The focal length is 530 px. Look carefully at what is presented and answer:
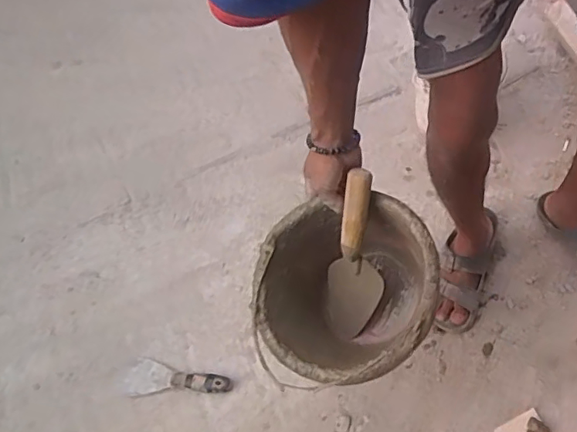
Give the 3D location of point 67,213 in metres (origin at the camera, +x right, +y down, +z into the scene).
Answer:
(-0.437, -0.004, 1.225)

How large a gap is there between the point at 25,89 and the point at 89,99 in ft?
0.533

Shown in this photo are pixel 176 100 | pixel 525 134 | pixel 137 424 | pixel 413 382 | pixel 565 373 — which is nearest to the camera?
pixel 565 373

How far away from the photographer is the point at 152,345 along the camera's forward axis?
104.9 cm

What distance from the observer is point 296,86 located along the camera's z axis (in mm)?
1224

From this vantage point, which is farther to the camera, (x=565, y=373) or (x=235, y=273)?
(x=235, y=273)

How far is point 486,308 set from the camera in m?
0.928

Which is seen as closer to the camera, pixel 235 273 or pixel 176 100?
pixel 235 273

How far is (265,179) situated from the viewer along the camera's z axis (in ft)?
3.781

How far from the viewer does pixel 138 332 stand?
1069mm

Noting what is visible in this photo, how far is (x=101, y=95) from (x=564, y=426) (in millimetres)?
1201

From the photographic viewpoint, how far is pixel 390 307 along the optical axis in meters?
0.804

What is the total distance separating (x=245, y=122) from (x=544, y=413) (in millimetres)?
848

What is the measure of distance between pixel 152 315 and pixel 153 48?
68.5 cm

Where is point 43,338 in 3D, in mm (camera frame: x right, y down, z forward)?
(-430, 225, 1089)

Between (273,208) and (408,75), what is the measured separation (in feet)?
1.472

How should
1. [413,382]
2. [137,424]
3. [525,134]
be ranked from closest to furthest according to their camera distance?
[413,382], [137,424], [525,134]

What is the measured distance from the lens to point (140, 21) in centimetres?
148.9

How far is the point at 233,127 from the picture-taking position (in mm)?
1239

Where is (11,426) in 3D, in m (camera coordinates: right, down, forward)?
(-0.456, 0.361, 1.026)

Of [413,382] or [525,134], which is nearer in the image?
[413,382]

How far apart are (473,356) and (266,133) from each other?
645 mm

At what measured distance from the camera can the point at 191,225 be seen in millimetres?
1160
